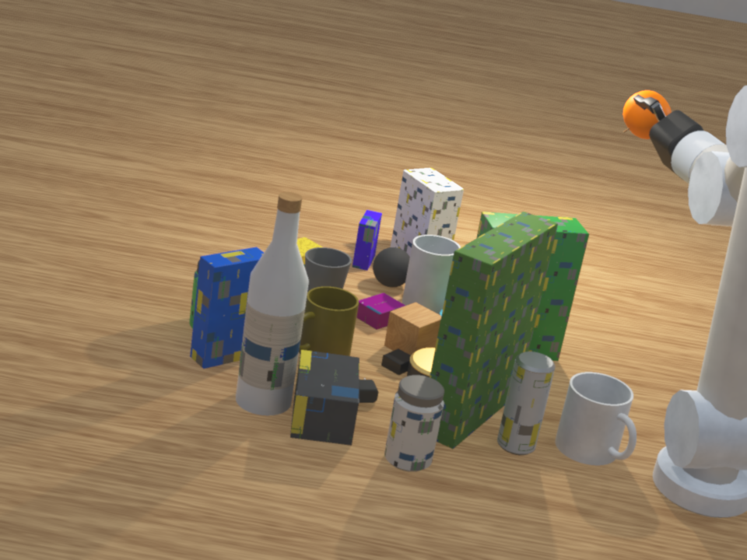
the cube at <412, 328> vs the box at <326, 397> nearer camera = box
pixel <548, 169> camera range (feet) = 9.1
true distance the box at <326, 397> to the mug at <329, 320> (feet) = 0.7
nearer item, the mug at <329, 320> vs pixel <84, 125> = mug at <329, 320>
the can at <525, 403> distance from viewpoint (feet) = 5.4
